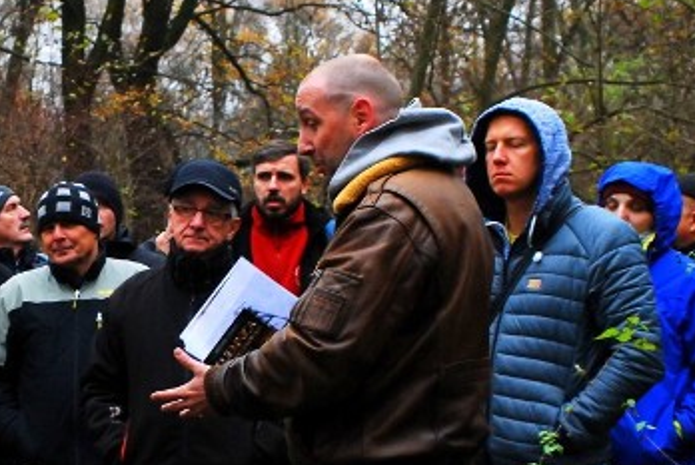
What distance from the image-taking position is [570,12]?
1551 centimetres

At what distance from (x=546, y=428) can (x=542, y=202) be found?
0.73 meters

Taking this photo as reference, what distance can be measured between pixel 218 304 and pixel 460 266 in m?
0.94

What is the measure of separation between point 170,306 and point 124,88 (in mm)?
13596

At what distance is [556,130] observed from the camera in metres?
5.66

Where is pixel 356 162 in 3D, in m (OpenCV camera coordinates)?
(0.02, -0.19, 4.77)

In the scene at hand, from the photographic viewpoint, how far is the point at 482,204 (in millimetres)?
5932

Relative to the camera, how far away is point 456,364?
459 cm

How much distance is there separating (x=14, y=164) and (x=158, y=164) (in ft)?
12.0

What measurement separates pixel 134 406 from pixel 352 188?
1745mm

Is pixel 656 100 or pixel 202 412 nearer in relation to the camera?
pixel 202 412

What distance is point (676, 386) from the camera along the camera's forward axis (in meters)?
6.24

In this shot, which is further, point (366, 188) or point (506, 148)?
point (506, 148)

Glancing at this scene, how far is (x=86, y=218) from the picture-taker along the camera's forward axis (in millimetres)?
6833

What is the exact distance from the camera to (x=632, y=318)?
4852 mm

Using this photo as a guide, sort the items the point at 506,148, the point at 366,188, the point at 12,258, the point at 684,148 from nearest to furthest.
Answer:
the point at 366,188 < the point at 506,148 < the point at 12,258 < the point at 684,148

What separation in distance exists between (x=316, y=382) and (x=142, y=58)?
52.2 feet

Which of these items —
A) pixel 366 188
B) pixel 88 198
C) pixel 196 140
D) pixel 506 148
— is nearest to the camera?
pixel 366 188

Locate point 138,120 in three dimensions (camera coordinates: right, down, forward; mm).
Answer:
(-2316, -1249, 18849)

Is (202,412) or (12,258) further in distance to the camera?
(12,258)

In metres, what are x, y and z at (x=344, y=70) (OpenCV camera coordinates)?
(-0.01, -0.47, 5.01)

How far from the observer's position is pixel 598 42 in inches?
533

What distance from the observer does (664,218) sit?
6462 millimetres
